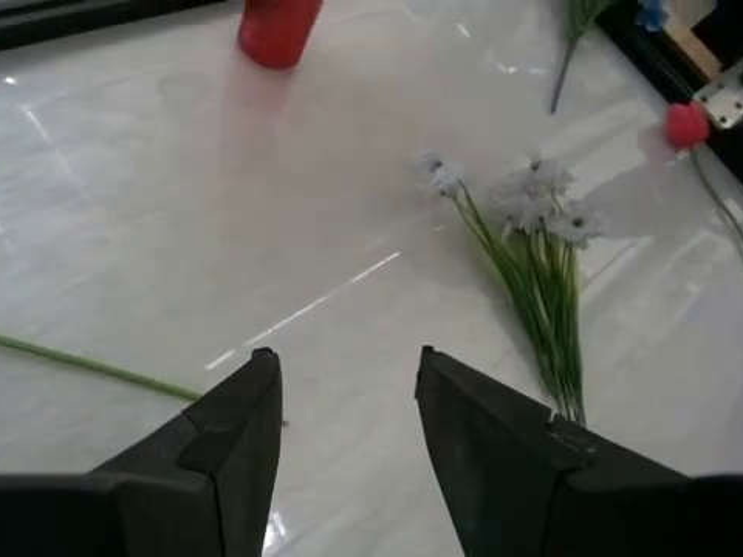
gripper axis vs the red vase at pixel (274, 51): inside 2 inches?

No

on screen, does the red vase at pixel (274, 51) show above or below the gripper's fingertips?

Above

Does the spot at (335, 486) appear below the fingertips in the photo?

Yes

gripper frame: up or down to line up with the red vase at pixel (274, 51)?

Up

